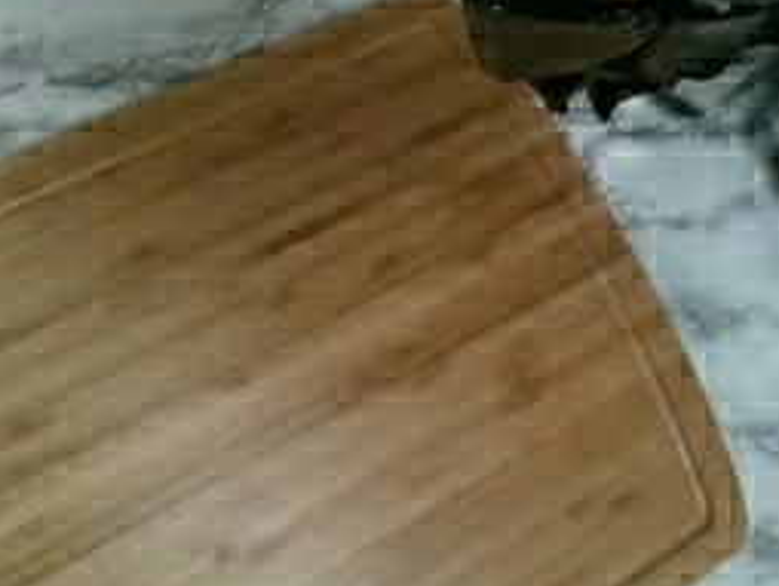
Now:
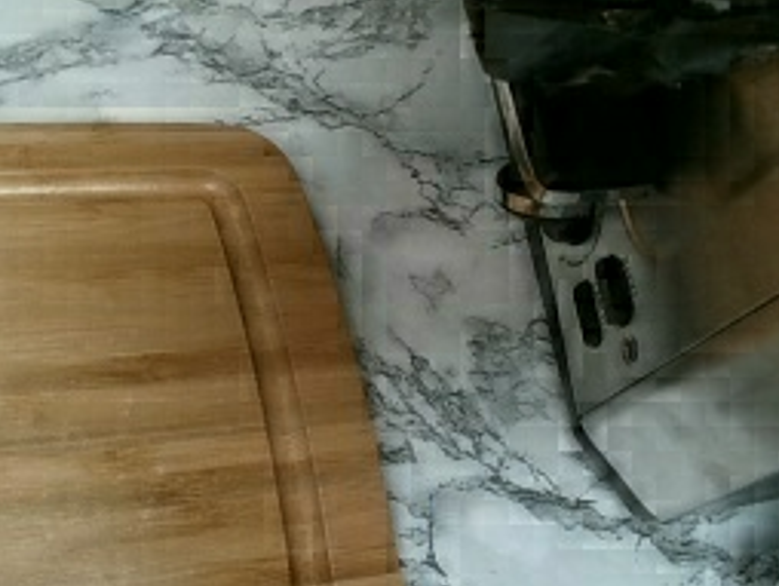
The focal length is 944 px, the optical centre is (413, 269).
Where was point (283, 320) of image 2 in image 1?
[490, 83]
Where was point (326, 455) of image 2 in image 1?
[540, 142]
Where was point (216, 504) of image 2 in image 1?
[501, 182]
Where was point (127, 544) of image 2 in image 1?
[471, 213]
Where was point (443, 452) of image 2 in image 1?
[585, 125]
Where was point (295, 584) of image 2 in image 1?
[552, 205]
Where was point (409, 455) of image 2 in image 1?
[569, 133]
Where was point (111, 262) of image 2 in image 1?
[395, 84]
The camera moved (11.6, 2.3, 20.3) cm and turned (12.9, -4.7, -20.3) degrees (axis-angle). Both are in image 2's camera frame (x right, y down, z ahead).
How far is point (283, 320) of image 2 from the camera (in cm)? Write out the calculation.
In image 1: (490, 83)
Lens distortion: small
Without the rotation = (490, 83) rotated by (-12.9, 4.7, 20.3) degrees = (588, 344)
Shift in x = 588 - 283 = 305 px
Pixels from centre = 588 - 413 = 175 px
Depth = (focal length * move right - pixels from centre * move ahead) / shift = (944 * 11.6 - 175 * 20.3) / 305 = (10950.4 - 3552.5) / 305 = 7397.9 / 305 = 24.3 cm
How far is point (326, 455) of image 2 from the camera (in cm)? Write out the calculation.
In image 1: (540, 142)
Lens distortion: small
Without the rotation = (540, 142) rotated by (-12.9, 4.7, 20.3) degrees = (618, 418)
Shift in x = 618 - 326 = 292 px
Pixels from centre = 618 - 413 = 205 px
Depth = (focal length * move right - pixels from centre * move ahead) / shift = (944 * 11.6 - 205 * 20.3) / 292 = (10950.4 - 4161.5) / 292 = 6788.9 / 292 = 23.2 cm
